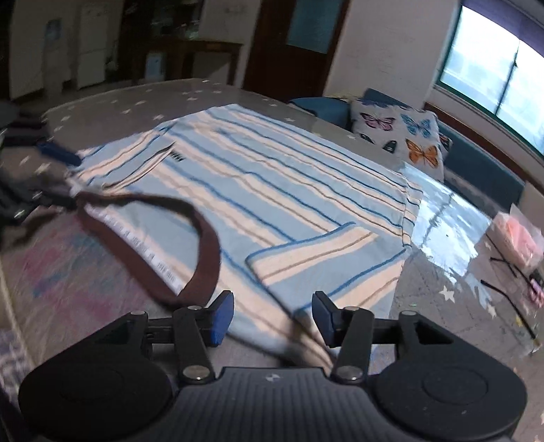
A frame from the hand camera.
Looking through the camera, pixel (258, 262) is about 0.206 m away.
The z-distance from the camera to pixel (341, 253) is 0.236 m.
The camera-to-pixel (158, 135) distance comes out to 0.344 m.
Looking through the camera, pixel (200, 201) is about 0.254 m away.
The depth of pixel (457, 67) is 1.631 m.
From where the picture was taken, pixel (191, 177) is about 0.287 m away.
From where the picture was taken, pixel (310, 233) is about 0.257 m away.
